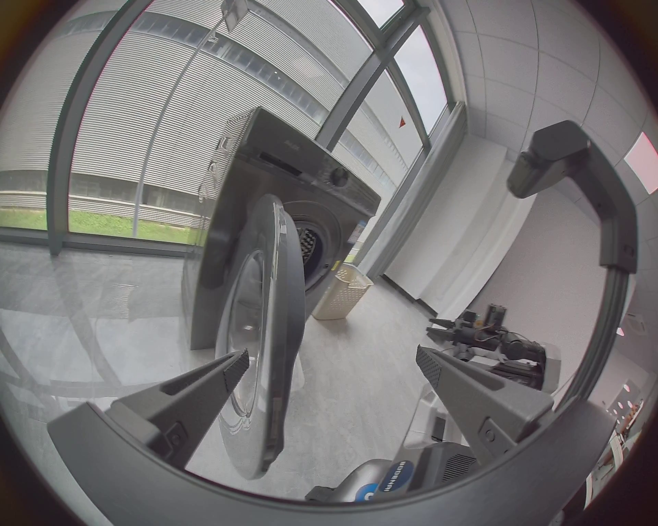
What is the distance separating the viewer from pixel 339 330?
117.9 centimetres

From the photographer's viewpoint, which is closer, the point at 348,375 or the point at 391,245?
the point at 348,375

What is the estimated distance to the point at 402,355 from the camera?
1269 mm

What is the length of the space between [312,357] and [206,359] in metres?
0.51

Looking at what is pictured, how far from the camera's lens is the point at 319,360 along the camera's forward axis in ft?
2.87

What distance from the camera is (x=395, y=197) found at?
2166 millimetres

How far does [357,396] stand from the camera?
2.519 feet

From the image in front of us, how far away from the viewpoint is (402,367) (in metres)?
1.13

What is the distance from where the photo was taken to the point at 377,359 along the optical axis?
110.0 cm

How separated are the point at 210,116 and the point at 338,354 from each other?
1.51 metres

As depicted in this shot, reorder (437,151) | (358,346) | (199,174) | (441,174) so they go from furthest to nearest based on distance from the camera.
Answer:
(441,174)
(437,151)
(358,346)
(199,174)

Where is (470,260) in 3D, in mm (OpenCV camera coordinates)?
(2130, -35, 2230)

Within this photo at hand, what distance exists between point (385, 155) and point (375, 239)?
3.446 ft

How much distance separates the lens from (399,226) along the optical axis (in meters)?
2.16

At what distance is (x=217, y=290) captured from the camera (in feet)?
1.55

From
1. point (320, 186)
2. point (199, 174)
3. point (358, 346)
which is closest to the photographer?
point (320, 186)

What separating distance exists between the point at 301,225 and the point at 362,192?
25.4 centimetres

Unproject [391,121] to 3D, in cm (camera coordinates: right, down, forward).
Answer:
(60.8, -134.2, 136.2)

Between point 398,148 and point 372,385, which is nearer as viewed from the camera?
point 372,385

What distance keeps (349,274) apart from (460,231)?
2.08 metres

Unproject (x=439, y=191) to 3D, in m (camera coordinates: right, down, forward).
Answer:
(1.732, -1.111, 2.381)

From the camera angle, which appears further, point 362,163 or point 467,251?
point 467,251

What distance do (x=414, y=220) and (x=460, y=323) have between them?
7.781 feet
